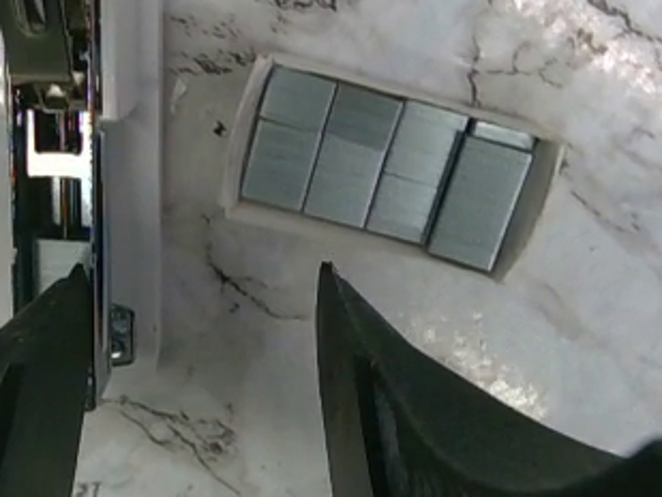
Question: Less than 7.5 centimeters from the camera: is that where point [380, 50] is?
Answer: no

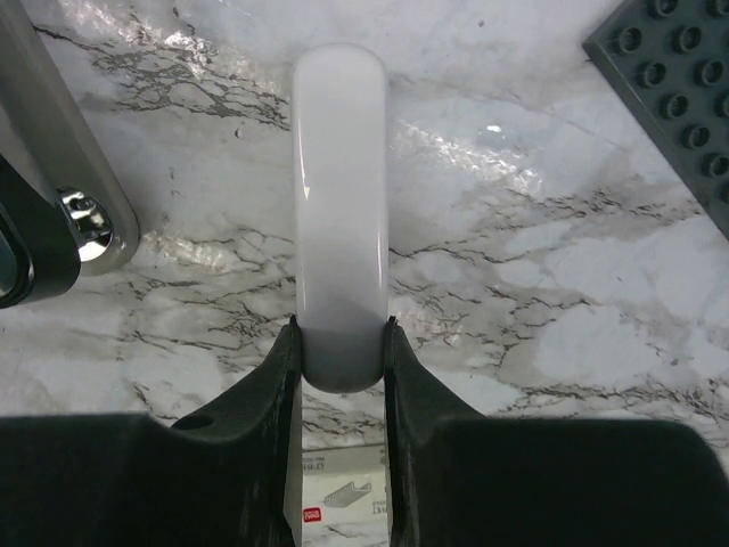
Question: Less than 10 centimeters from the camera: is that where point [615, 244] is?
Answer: no

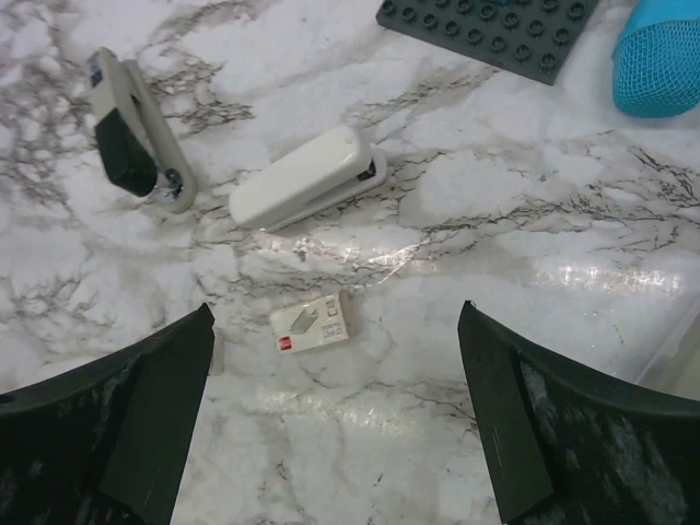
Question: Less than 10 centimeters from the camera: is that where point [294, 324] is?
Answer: no

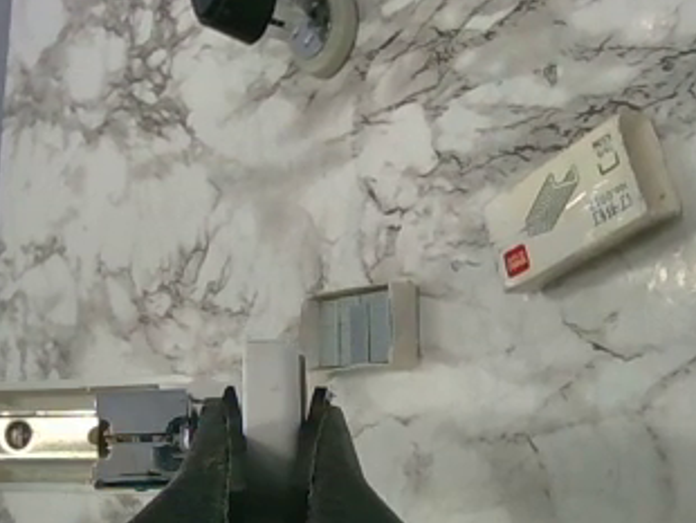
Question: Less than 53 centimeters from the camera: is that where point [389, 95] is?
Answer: yes

